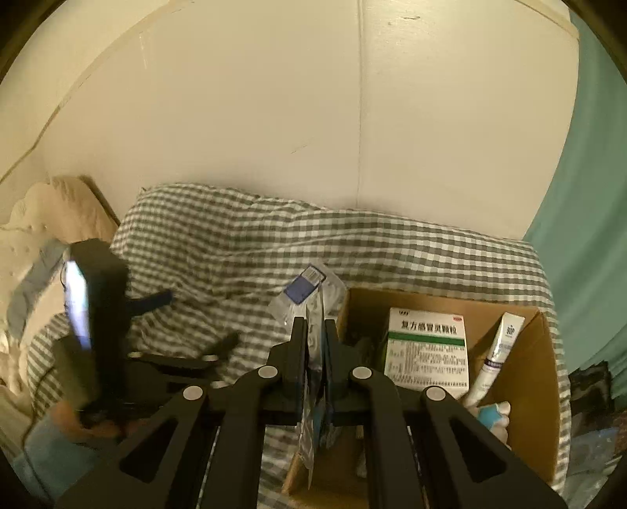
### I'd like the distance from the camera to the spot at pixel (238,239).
15.0 inches

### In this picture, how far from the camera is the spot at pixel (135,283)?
14.0 inches

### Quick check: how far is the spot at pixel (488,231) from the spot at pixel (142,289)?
24.2 inches

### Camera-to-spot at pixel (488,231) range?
13.1 inches

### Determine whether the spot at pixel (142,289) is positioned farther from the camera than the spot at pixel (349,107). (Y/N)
Y

